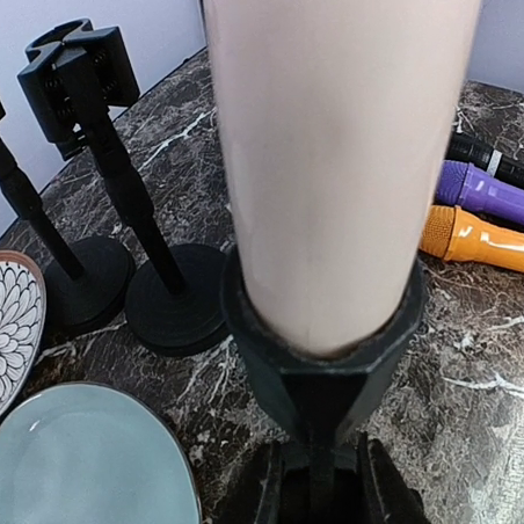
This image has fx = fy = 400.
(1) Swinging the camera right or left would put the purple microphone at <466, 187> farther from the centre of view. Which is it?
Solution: Left.
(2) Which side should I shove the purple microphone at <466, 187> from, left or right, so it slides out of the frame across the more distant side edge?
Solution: Right.
